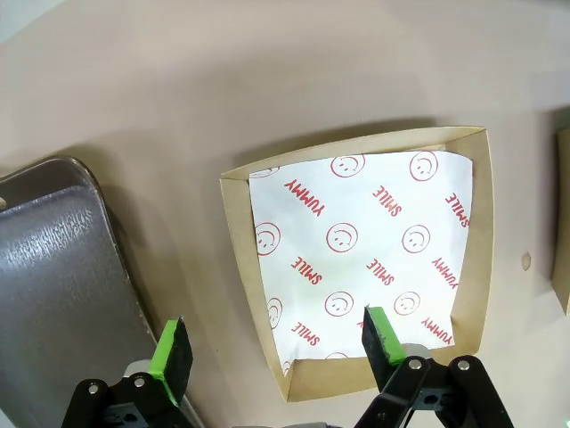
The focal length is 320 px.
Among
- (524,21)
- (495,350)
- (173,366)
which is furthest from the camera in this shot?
(495,350)

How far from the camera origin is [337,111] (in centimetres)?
16.2

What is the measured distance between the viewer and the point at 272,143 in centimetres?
16.7

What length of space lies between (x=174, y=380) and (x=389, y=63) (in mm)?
179

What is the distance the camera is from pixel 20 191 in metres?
0.158

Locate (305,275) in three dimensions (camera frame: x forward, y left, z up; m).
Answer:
(0.187, -0.013, -0.034)

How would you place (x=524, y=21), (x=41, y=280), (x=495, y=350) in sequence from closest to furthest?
(x=524, y=21) < (x=41, y=280) < (x=495, y=350)

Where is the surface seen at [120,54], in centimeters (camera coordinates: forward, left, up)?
(15.1, 9.3, 9.3)

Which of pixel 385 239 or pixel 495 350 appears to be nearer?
pixel 385 239

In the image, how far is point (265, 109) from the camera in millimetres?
162

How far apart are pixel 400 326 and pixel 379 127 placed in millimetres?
129

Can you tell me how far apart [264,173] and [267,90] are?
4.4 centimetres

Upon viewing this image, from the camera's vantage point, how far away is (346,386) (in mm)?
180

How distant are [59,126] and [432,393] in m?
0.232

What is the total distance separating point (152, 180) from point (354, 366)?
0.555 feet

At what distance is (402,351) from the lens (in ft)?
0.330

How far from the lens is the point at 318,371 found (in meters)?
0.192

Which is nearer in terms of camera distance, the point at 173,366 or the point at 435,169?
the point at 173,366

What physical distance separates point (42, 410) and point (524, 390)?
1.693 feet

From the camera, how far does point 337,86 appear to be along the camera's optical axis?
15.8 cm

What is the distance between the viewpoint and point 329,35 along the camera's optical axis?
150 millimetres

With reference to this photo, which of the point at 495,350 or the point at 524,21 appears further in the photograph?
the point at 495,350

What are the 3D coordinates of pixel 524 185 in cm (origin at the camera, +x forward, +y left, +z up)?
(17.2, -16.0, 2.2)
